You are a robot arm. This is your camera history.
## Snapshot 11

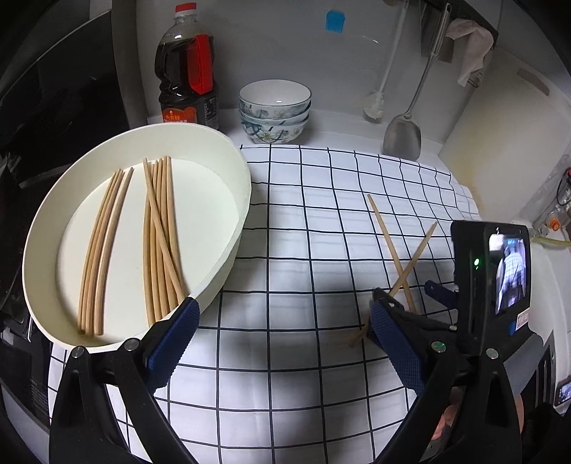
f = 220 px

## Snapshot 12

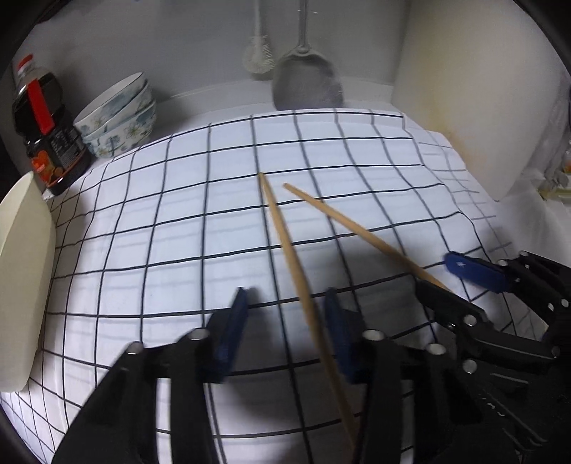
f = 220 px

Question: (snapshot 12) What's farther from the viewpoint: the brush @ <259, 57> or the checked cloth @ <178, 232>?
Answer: I think the brush.

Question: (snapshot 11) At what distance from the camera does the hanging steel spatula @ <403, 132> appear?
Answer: Depth: 337 mm.

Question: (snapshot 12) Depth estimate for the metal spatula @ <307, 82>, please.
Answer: The metal spatula @ <307, 82> sits about 212 mm away.

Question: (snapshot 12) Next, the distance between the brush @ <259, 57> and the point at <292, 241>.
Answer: Approximately 276 mm.

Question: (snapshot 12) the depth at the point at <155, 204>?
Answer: Around 174 mm.

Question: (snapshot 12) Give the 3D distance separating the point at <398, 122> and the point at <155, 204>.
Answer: Best guess: 291 mm.

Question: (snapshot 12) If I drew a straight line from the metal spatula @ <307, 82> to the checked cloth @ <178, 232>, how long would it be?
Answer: Just about 219 mm.

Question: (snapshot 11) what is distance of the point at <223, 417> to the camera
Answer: The point at <223, 417> sits about 138 mm away.

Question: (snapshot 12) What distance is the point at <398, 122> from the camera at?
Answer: About 222 mm.

